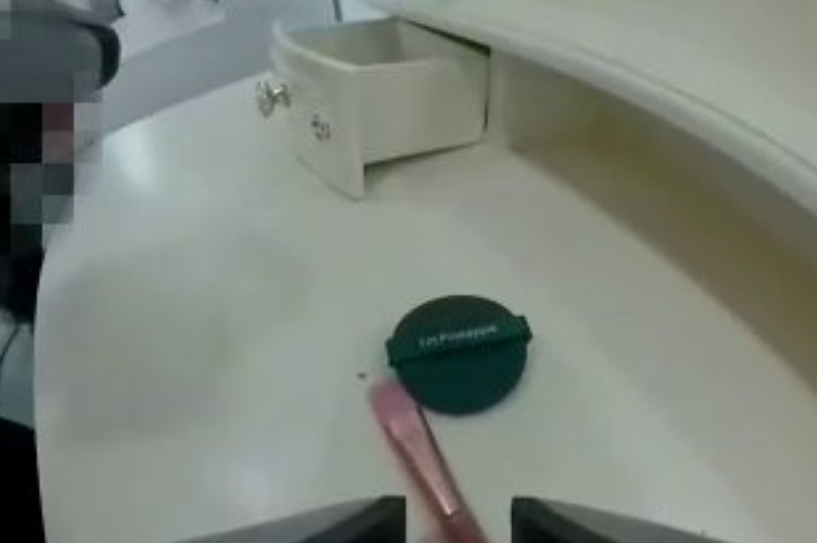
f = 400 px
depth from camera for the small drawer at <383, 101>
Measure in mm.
Looks like 207 millimetres.

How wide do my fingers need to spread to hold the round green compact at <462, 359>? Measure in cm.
roughly 5.4 centimetres

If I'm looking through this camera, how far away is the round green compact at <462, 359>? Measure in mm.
About 154 millimetres from the camera.

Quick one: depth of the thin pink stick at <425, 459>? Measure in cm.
13.4 centimetres or so.

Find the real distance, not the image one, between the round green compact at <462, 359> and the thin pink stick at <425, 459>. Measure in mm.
Somewhere around 41 millimetres.

